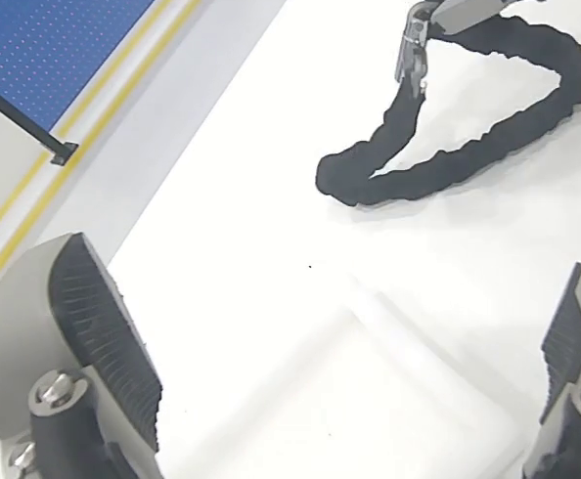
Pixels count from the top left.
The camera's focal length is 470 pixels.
What's the as-the-crow-flies distance from the surface at column 538, row 331 to the surface at column 305, row 246? Roughly is fine. Answer: 0.20 meters.
Tell me the distance from the viewpoint to the surface at column 325, row 116. Roughly is fine. Answer: 0.48 meters.
Along the viewing direction, how far away is the surface at column 522, row 195? Roughly is fine. Answer: 0.34 meters.
From where this photo was taken, how far away is the surface at column 525, row 306? Roughly is fine. Answer: 0.30 meters.
Find the distance between the surface at column 503, row 297 and the camera. Roughly is fine. Answer: 0.31 meters.
What's the camera depth reading for the surface at column 3, row 253? Roughly is fine. Answer: 2.24 meters.
Tell me the distance from the camera to the surface at column 305, row 246. Roughly is fine. Answer: 0.41 meters.
If I'm looking through this camera, how far away is the surface at column 538, row 331? Roughly is fine. Answer: 0.29 meters.
